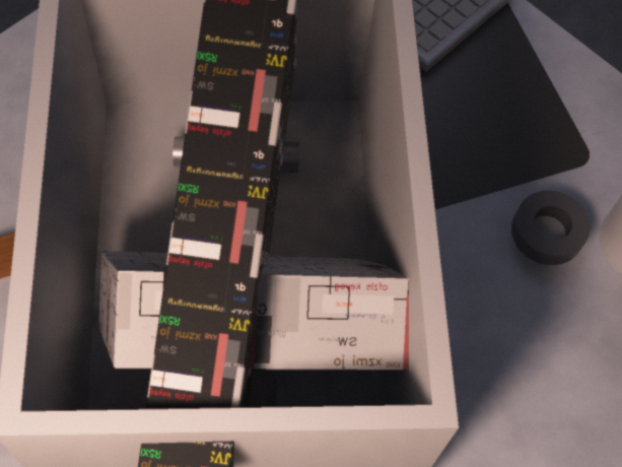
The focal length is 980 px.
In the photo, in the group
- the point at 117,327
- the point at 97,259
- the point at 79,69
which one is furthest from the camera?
the point at 97,259

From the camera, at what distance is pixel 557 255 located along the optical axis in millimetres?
830

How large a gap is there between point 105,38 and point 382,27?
0.771 feet

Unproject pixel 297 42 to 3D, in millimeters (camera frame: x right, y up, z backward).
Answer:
(-11, 162, -825)

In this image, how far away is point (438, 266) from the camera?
1.958ft

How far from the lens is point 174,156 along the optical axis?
0.85m

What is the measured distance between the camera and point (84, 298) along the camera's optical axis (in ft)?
2.50

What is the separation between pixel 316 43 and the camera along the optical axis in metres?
0.83

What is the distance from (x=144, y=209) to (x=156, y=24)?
160 millimetres

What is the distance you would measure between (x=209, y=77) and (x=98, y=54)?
29.2cm

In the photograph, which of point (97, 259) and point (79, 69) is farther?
point (97, 259)

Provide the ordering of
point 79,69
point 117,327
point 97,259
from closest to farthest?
point 117,327 → point 79,69 → point 97,259

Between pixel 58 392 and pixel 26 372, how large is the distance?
9.5 cm

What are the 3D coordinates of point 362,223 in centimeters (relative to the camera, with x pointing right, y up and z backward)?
(4.5, 0.8, -85.1)

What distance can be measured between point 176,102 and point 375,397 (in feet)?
1.08

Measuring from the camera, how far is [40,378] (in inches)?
23.46

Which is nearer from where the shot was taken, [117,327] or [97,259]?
[117,327]

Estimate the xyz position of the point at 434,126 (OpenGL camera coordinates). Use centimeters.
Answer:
(11.3, 9.8, -90.3)

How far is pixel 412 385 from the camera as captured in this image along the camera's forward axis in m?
0.63

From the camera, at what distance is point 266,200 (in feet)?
1.86

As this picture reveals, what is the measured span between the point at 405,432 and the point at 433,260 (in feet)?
0.35

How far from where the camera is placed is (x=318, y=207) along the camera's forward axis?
0.86 meters
